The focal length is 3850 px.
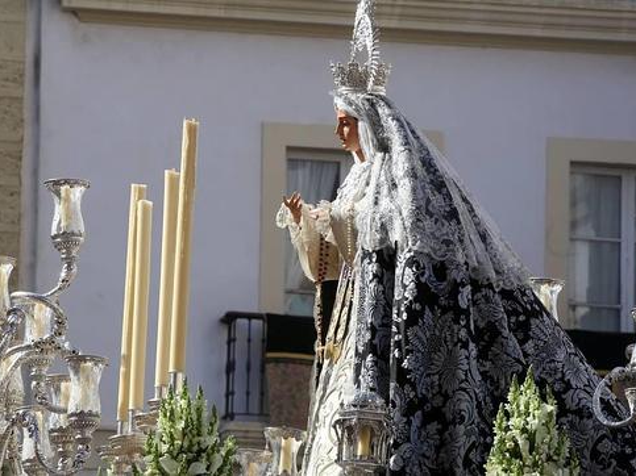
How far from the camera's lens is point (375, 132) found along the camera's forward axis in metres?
11.6

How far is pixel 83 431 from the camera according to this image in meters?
11.1

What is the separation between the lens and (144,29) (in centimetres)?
1943

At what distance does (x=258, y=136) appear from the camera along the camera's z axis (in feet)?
64.1

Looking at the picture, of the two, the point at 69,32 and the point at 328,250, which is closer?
the point at 328,250

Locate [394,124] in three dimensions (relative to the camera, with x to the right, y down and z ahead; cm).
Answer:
(23, -34, 1162)

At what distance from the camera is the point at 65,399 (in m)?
11.5

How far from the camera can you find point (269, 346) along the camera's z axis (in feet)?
62.8

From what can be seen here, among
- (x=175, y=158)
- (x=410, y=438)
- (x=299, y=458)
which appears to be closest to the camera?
(x=410, y=438)

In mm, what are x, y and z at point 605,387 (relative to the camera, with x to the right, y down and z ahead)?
(843, 439, 11297)

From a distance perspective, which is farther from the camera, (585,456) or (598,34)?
(598,34)

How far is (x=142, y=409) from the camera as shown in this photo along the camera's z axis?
11170mm

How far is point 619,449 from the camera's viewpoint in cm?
1127

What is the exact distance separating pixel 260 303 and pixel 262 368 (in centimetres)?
36

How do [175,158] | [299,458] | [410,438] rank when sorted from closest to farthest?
[410,438]
[299,458]
[175,158]

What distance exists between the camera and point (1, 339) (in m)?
11.6

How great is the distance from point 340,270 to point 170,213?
2.91ft

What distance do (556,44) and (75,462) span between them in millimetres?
9100

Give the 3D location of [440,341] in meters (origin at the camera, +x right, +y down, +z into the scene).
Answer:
(0.36, 0.30, 11.26)

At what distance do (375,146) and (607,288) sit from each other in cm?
825

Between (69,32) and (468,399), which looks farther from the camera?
(69,32)

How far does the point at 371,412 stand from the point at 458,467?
0.84 meters

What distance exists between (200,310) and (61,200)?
7960mm
